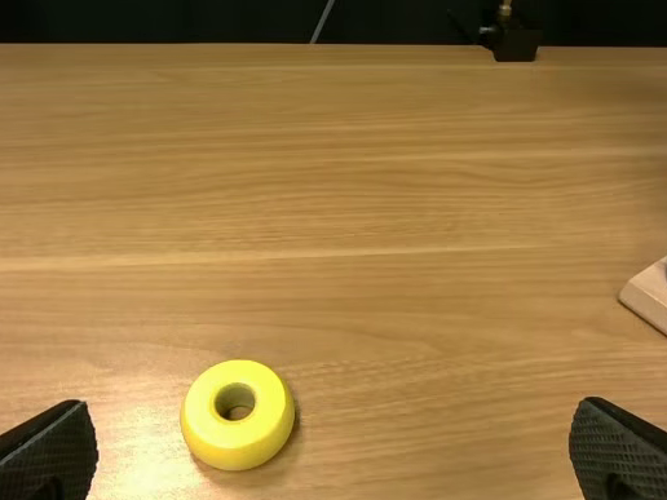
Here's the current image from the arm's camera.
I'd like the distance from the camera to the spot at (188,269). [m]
about 0.299 m
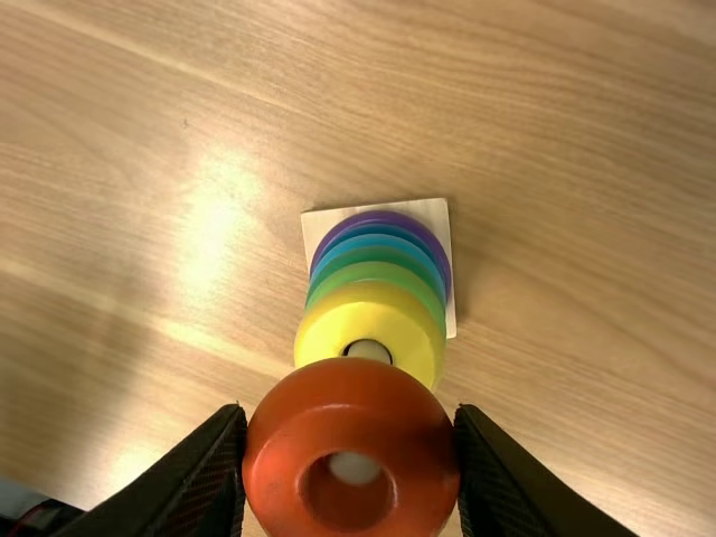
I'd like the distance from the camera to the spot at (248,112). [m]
about 0.256 m
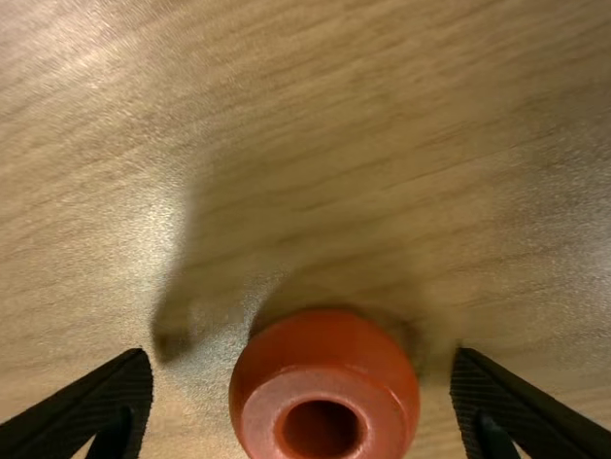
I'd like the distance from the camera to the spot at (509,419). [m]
about 0.068 m
